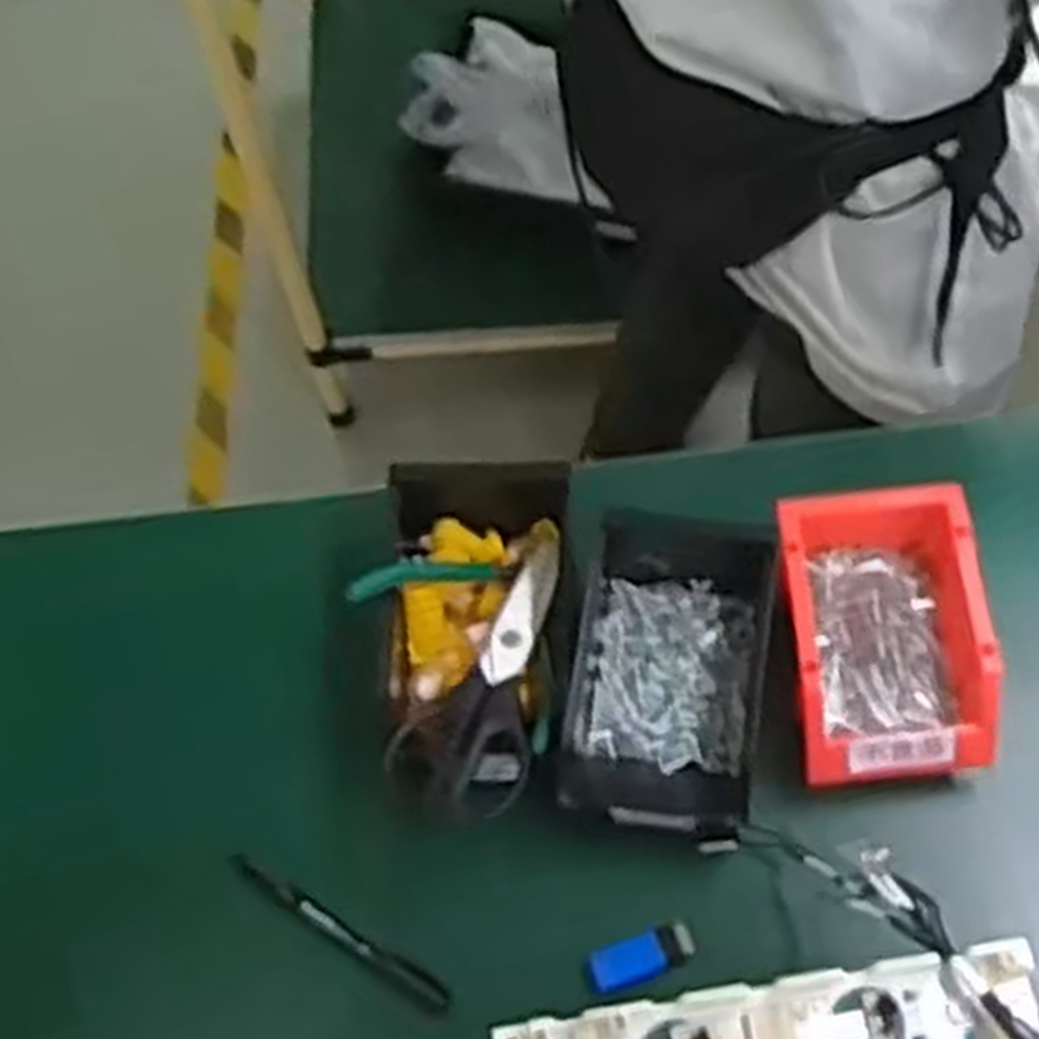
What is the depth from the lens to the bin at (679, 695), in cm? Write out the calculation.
Edge pixels: (685, 519), (645, 829)
True span across the line of sight ≈ 18.2 cm
Span in the image = sqrt((685 - 645)^2 + (829 - 519)^2) = 313 px
Focal length ≈ 1450 px
Distance = focal length * true span / span in the image = 1450 * 18.2 / 313 = 84.3 cm
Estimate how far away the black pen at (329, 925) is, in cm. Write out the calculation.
Edge pixels: (232, 861), (450, 1007)
True span across the line of sight ≈ 14.5 cm
Span in the image = sqrt((450 - 232)^2 + (1007 - 861)^2) = 262 px
Distance = focal length * true span / span in the image = 1450 * 14.5 / 262 = 80.2 cm
